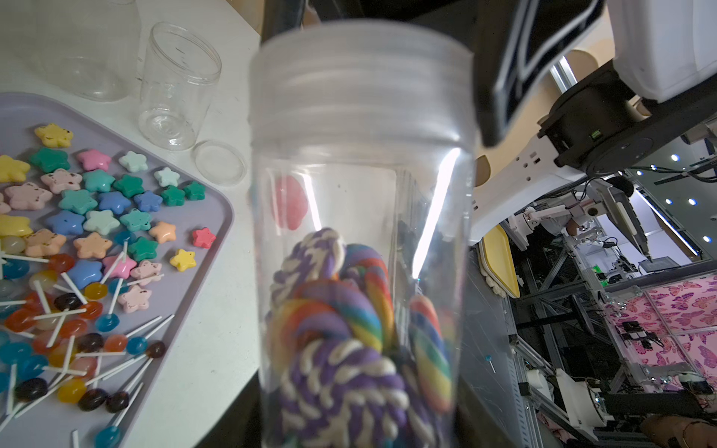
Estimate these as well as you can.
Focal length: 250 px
The camera is separated from the spot at pixel column 196, row 191 by 30.3 cm.
Looking through the camera, the spot at pixel column 637, row 167 is about 31.9 cm away.
Comparing the spot at pixel column 226, row 167 with the spot at pixel column 65, row 118, the nearer to the camera is the spot at pixel column 65, row 118.
Measured point to point, the spot at pixel column 226, row 167 and the spot at pixel column 637, row 167 are 55.0 cm apart.
The distance between the camera and the spot at pixel column 114, row 120 comes out to 29.1 cm.
The spot at pixel column 269, row 408 lies at a distance from the spot at pixel column 196, row 191 of about 30.8 cm.
Between the spot at pixel column 269, row 408 and the spot at pixel column 155, row 84, the one closer to the camera is the spot at pixel column 269, row 408.
The estimated distance from the spot at pixel column 65, row 118 to the spot at pixel column 114, row 120 is 3.9 cm.
